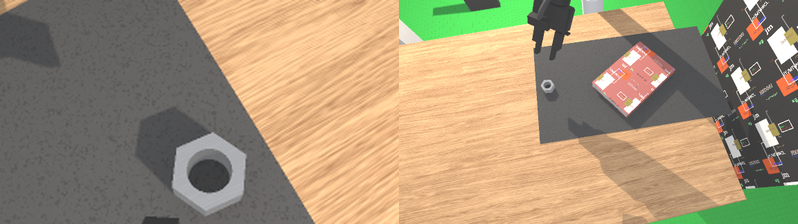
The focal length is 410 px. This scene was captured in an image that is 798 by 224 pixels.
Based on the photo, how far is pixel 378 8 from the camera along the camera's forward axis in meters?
0.291

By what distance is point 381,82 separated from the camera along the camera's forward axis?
0.265m

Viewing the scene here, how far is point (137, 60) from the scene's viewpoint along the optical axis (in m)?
0.269

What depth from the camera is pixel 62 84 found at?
263 mm

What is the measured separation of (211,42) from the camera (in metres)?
0.276

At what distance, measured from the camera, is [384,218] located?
0.745 feet

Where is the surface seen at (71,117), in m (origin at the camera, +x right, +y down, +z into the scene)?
(-0.082, 0.003, 0.253)

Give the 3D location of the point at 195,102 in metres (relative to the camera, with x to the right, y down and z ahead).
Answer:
(-0.003, -0.006, 0.256)

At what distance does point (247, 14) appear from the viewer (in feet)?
0.936

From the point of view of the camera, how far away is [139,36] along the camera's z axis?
276 millimetres

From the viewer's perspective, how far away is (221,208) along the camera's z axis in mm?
227
